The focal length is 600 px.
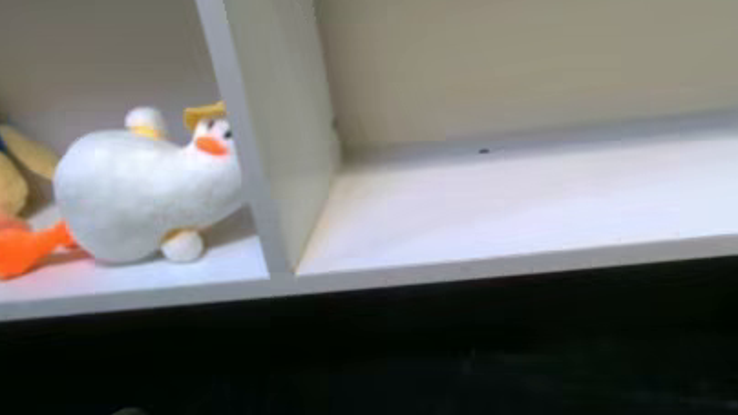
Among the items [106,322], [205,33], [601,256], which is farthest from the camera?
[106,322]

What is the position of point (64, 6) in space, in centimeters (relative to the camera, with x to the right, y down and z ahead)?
(-20.8, -13.8, 44.8)

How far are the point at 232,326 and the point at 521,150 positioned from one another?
0.250 meters

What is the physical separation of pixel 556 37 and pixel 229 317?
0.325 m

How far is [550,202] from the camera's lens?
0.352 m

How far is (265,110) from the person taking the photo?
31.1cm

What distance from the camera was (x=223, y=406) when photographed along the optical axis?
37.4 centimetres

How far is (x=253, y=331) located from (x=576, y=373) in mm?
232

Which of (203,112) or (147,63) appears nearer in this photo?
(203,112)

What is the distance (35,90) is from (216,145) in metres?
0.215

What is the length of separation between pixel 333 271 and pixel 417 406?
0.096 metres

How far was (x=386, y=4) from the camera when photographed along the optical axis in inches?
17.42

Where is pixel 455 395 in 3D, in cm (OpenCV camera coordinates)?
(5.1, 11.0, 34.1)

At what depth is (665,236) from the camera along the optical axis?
292 mm

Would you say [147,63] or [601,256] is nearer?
[601,256]

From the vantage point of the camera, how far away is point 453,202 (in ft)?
1.230

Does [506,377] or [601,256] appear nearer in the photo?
[601,256]

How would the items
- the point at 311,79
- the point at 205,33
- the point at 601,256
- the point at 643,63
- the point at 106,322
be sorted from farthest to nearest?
the point at 106,322
the point at 643,63
the point at 311,79
the point at 601,256
the point at 205,33

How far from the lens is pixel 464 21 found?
1.447ft

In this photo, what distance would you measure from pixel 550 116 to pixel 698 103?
0.382ft

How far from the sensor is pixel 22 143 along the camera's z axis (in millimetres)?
472

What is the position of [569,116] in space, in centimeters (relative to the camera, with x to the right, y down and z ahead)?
(15.8, -7.2, 46.2)

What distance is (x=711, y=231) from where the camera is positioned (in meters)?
0.288
